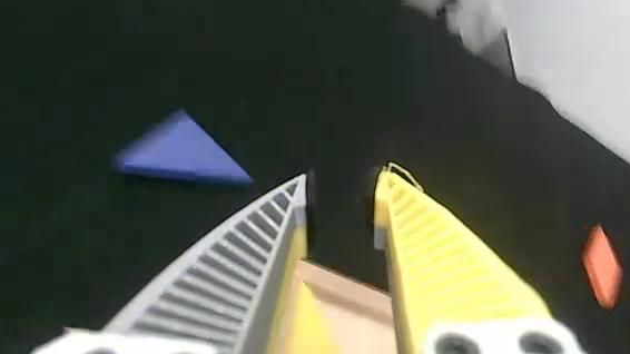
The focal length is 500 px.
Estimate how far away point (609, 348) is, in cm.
35.7
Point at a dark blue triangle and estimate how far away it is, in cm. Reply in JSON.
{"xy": [183, 154], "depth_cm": 25.8}
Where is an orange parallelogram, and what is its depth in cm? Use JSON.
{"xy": [600, 264], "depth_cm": 41.5}
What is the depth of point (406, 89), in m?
0.41
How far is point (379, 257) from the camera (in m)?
0.29
